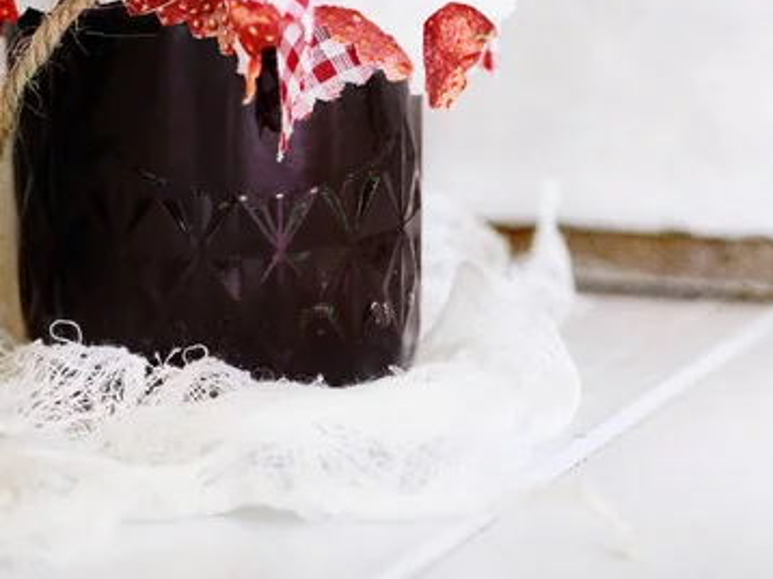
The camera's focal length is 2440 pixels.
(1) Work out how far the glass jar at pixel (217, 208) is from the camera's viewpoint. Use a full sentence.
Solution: As far as I can tell, the glass jar at pixel (217, 208) is 18 inches from the camera.
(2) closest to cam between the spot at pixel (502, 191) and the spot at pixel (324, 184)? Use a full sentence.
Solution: Of the spot at pixel (502, 191) and the spot at pixel (324, 184), the lower depth value goes to the spot at pixel (324, 184).
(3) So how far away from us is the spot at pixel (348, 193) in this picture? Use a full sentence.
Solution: The spot at pixel (348, 193) lies at roughly 18 inches from the camera.
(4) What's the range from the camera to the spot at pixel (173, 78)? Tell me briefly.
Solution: The spot at pixel (173, 78) sits 17 inches from the camera.
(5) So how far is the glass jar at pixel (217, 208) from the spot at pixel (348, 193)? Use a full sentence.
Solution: The glass jar at pixel (217, 208) and the spot at pixel (348, 193) are 1 inch apart.
